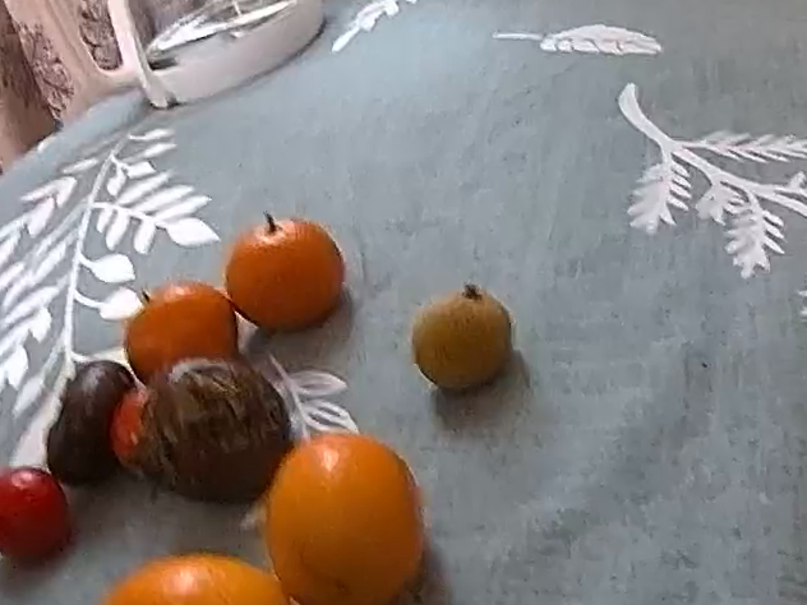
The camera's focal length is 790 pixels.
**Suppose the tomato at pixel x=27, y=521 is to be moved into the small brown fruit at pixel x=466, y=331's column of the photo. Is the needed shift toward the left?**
No.

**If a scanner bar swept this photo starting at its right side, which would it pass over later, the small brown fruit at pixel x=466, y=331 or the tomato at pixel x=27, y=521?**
The tomato.

